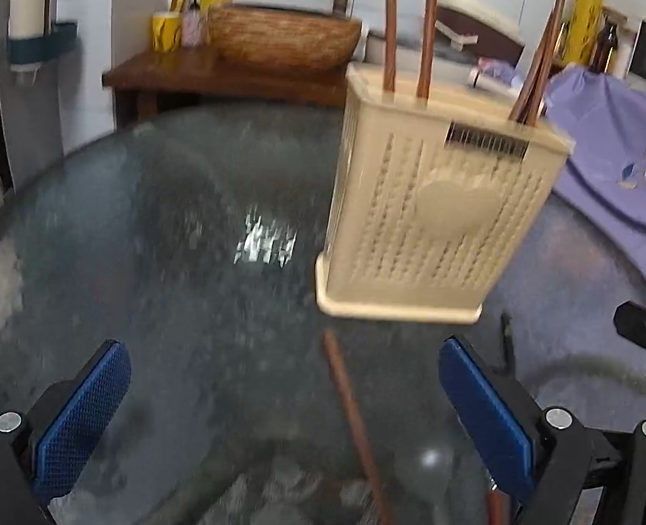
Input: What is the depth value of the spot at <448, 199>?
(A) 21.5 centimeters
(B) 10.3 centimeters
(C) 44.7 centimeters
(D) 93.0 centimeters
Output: (A) 21.5 centimeters
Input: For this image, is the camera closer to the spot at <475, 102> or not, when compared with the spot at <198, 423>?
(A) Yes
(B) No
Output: (B) No
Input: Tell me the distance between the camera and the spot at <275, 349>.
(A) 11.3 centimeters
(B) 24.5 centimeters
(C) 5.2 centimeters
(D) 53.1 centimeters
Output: (B) 24.5 centimeters
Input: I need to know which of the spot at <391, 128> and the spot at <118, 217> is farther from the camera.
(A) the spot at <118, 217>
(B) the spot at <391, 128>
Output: (A) the spot at <118, 217>
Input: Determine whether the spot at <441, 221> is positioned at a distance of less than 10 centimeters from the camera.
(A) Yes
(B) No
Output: (B) No
